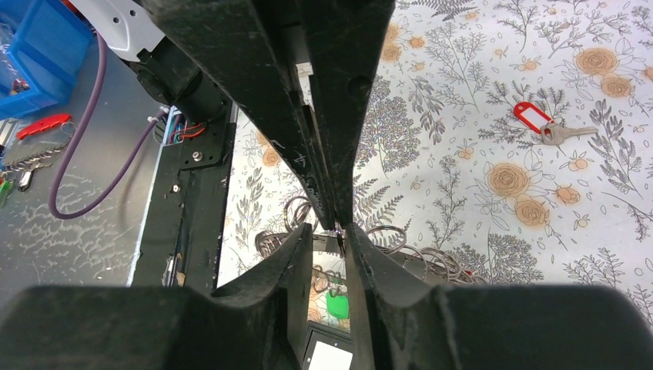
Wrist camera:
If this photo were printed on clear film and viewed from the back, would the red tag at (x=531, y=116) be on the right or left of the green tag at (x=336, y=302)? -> Left
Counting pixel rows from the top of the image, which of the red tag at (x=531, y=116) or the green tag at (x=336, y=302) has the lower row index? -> The red tag
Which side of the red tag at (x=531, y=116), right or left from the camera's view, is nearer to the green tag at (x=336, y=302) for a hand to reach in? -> Left
